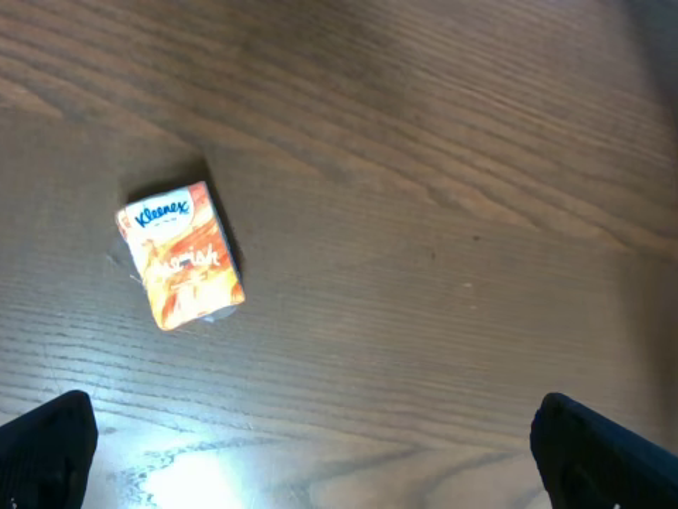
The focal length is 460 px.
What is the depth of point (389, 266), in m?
0.329
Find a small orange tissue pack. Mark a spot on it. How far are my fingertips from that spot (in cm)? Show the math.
Where the fingertips would meet: pixel (308, 418), depth ≈ 9.5 cm
Small orange tissue pack: pixel (170, 225), depth ≈ 25.6 cm
Ahead = object depth - fingertip depth = 25.6 - 9.5 = 16.1 cm
Right of the fingertips ≈ -7.9 cm
Down from the fingertips ≈ -5.1 cm
Total distance = √(ahead² + right² + down²) = √(16.1² + (-7.9)² + (-5.1)²) = 18.6 cm
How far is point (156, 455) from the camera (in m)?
0.295
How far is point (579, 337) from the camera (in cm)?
38.0
